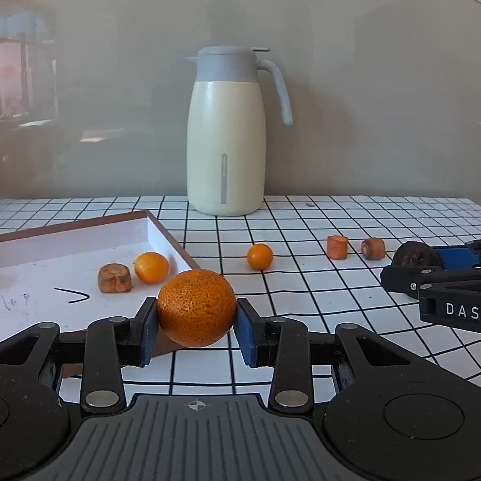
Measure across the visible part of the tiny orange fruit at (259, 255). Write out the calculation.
Actual size: about 3.1 cm
Edges: (259, 243), (259, 269)
Size in pixels = 269 - 243 = 26 px
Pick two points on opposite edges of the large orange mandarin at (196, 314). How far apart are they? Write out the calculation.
Actual size: about 3.5 cm
Edges: (196, 269), (196, 347)
Size in pixels = 347 - 269 = 78 px
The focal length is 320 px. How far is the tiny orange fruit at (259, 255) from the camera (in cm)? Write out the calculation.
Distance = focal length * actual size / size in pixels = 320 * 3.1 / 26 = 38.2 cm
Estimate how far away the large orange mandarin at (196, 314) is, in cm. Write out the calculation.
Distance = focal length * actual size / size in pixels = 320 * 3.5 / 78 = 14.4 cm
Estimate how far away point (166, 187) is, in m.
0.651
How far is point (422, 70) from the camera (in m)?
0.530
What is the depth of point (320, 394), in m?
0.207
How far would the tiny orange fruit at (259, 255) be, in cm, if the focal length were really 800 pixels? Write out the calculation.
Distance = focal length * actual size / size in pixels = 800 * 3.1 / 26 = 95.4 cm
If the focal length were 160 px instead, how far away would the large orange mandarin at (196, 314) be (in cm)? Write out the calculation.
Distance = focal length * actual size / size in pixels = 160 * 3.5 / 78 = 7.2 cm
